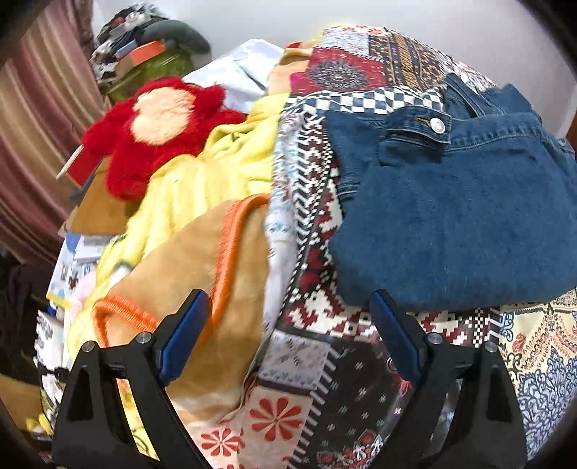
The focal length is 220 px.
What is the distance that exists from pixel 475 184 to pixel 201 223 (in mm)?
237

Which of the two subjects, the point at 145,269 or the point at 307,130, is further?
the point at 307,130

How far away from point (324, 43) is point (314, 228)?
45.8cm

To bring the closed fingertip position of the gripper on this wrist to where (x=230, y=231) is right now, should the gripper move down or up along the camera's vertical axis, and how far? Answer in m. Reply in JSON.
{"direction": "up", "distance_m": 0.035}

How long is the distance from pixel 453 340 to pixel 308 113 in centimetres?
26.8

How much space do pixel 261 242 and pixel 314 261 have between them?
0.144 ft

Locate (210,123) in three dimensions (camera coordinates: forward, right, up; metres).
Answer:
(0.342, -0.139, 0.191)

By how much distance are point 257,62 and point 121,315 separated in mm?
750

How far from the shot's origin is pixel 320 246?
173 millimetres

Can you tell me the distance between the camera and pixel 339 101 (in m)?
0.248

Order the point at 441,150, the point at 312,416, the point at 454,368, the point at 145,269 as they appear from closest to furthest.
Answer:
the point at 454,368 < the point at 145,269 < the point at 312,416 < the point at 441,150

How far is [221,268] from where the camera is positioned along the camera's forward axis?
12.5cm

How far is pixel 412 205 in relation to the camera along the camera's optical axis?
0.158 metres

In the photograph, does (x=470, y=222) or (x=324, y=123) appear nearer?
(x=470, y=222)

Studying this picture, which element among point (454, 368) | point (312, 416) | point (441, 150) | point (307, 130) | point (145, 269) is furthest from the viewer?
point (307, 130)

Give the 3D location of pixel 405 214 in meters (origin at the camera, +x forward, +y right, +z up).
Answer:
(0.155, 0.090, 0.014)

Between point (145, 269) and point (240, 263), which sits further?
point (240, 263)

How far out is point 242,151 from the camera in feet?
0.748

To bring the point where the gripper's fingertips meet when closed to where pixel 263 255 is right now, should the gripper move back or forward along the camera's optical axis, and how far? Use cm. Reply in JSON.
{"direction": "forward", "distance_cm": 2.2}

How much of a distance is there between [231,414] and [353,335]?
0.119 m

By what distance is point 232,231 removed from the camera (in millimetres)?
137

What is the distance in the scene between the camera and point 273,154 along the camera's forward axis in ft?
0.659

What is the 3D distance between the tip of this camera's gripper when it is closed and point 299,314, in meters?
0.039

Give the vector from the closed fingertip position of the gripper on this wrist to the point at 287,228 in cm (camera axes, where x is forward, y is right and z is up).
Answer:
(4.1, -0.1, 3.7)

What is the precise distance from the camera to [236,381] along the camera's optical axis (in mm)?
128

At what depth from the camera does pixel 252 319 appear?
136mm

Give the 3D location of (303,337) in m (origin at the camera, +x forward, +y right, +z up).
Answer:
(0.154, 0.011, -0.079)
